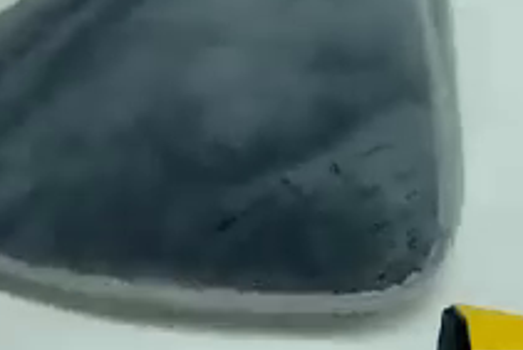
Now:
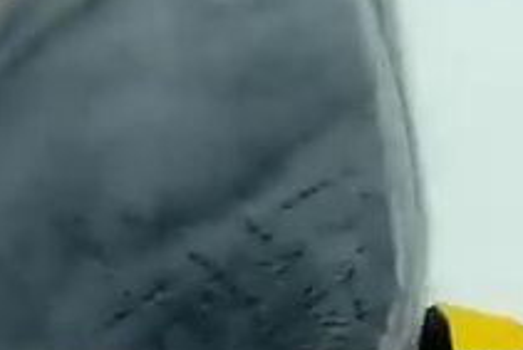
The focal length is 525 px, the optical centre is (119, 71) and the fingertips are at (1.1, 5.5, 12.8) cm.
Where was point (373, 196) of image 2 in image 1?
[426, 158]
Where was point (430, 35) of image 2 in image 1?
[481, 44]
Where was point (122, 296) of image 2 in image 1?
[221, 212]
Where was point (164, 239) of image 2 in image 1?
[256, 170]
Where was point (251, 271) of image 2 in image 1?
[331, 200]
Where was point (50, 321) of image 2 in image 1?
[163, 228]
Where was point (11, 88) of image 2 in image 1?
[106, 35]
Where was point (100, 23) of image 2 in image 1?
out of view
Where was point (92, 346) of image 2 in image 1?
[194, 250]
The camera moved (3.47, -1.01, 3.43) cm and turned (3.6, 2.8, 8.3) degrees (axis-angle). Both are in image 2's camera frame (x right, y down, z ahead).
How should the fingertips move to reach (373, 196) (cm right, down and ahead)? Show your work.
In image 1: (426, 158)
Lens distortion: too large to triangulate
Depth ≈ 13.9 cm
Right of the camera ≈ 7.5 cm
Down from the camera ≈ 3.7 cm
Offset = (right, down, depth) - fingertips = (7.5, 3.7, 13.9) - (1.1, 5.5, 12.8) = (6.4, -1.8, 1.1) cm
Between the fingers? no
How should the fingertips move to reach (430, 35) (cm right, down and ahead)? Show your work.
In image 1: (481, 44)
Lens distortion: too large to triangulate
Depth ≈ 21.5 cm
Right of the camera ≈ 14.5 cm
Down from the camera ≈ -1.7 cm
Offset = (right, down, depth) - fingertips = (14.5, -1.7, 21.5) - (1.1, 5.5, 12.8) = (13.4, -7.2, 8.7) cm
Between the fingers? no
